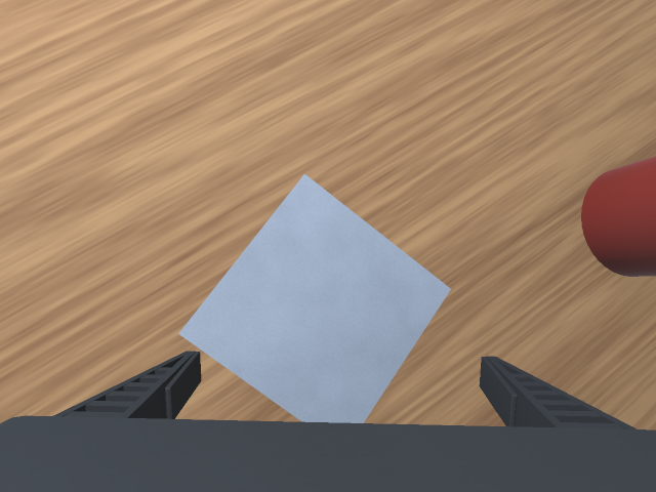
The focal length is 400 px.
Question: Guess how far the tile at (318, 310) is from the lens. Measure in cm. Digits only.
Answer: 19.8

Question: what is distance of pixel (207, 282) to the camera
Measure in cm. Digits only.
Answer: 19.4

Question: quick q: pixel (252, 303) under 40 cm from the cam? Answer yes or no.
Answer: Yes.

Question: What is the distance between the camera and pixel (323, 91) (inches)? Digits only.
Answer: 8.4

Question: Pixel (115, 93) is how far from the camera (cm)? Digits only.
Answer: 19.4

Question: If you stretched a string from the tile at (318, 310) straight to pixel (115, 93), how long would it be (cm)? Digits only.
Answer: 14.3

